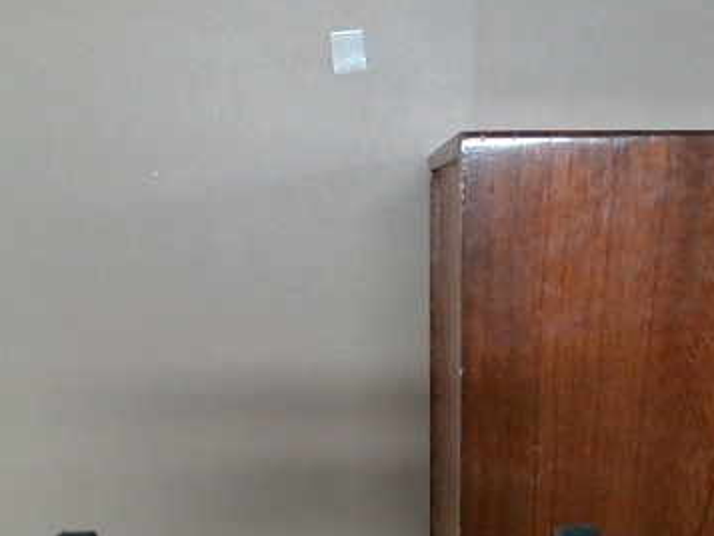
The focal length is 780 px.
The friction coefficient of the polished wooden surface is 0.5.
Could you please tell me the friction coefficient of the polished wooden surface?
The friction coefficient of the polished wooden surface is 0.5.
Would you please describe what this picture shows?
A glossy reddish-brown wooden piece stands at the right against a plain grey surface, which has a small, shiny, pale square patch near the top.
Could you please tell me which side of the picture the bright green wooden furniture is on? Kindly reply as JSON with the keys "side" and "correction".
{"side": "right", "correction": "The wooden furniture is reddish-brown, not bright green."}
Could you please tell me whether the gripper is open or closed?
It appears open.
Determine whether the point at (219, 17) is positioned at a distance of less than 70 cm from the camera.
Yep
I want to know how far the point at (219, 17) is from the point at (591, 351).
Estimated: 36.3 cm.
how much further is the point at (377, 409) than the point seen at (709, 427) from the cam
Something like 21.8 cm.
